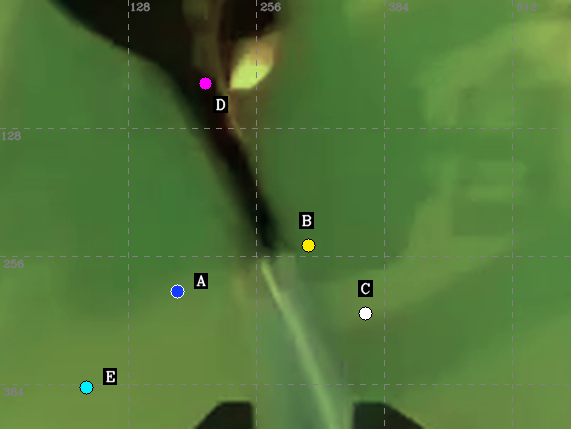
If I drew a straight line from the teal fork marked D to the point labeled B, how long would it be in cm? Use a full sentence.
The distance of the teal fork marked D from the point labeled B is about 3.5 centimeters.
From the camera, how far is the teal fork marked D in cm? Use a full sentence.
Measured from the camera, the teal fork marked D is 14.1 centimeters away.
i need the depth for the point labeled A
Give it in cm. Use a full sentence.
In camera coordinates, the point labeled A has a depth of 16.2 centimeters.
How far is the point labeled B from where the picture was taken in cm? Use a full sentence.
The camera is separated from the point labeled B by 16.0 centimeters.
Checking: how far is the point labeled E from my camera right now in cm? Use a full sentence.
The distance from the camera to the point labeled E comes out to 16.7 centimeters.
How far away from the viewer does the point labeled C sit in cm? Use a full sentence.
Along the camera's viewing axis, the point labeled C is 16.5 centimeters out.
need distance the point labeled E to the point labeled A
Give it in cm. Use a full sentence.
distance from the point labeled E to the point labeled A is roughly 2.6 centimeters
